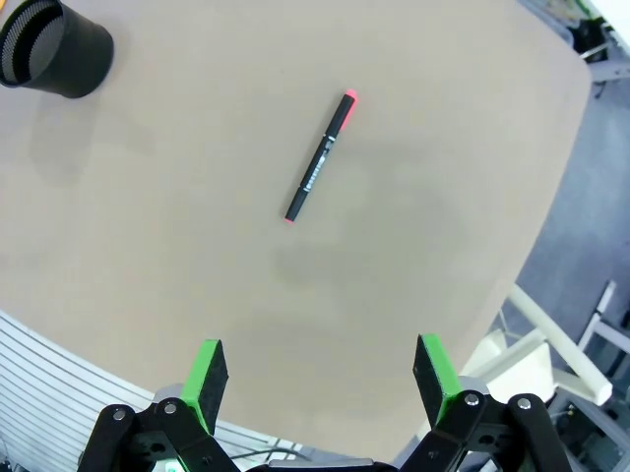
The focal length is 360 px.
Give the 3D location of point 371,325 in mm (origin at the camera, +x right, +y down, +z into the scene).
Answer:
(60, 85, 375)

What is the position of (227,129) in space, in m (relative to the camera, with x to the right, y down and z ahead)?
(-0.081, -0.108, 0.311)

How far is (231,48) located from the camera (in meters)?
0.292

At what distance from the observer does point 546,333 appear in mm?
723

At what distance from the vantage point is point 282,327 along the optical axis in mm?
366

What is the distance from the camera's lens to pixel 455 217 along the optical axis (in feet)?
1.157

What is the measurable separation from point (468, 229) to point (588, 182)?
1.546 metres

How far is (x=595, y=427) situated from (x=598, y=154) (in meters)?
1.509

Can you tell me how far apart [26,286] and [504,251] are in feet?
1.853

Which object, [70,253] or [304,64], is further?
[70,253]

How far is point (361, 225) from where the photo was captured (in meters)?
0.346

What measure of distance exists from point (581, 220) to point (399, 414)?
1.568 metres

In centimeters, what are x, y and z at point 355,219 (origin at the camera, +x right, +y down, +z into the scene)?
(3.9, -2.6, 34.4)

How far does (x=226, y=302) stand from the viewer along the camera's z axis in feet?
1.160

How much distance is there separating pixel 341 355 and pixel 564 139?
36.9 cm

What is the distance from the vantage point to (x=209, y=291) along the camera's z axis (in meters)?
0.349

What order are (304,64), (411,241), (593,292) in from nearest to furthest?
(304,64)
(411,241)
(593,292)

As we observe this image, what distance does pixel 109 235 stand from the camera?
0.324m

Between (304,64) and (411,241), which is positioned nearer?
(304,64)

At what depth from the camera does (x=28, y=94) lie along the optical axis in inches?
10.78

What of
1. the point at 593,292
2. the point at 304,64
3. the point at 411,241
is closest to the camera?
the point at 304,64

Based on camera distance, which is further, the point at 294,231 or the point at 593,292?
the point at 593,292

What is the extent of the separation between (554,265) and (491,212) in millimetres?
1439
